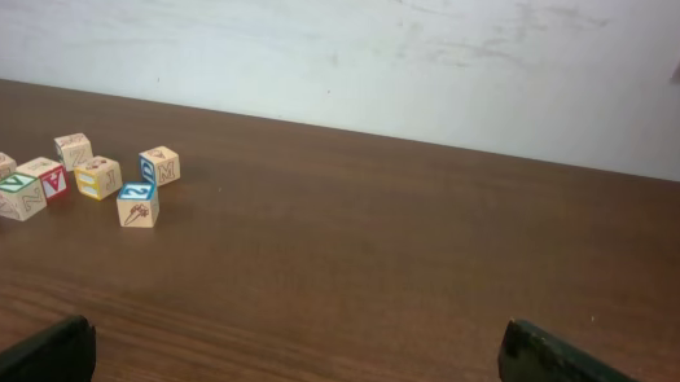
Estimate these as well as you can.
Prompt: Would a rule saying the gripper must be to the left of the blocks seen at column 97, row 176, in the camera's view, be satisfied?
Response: no

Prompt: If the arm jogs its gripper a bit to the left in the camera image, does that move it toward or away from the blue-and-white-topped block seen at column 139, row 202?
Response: toward

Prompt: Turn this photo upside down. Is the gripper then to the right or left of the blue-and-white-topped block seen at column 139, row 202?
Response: left

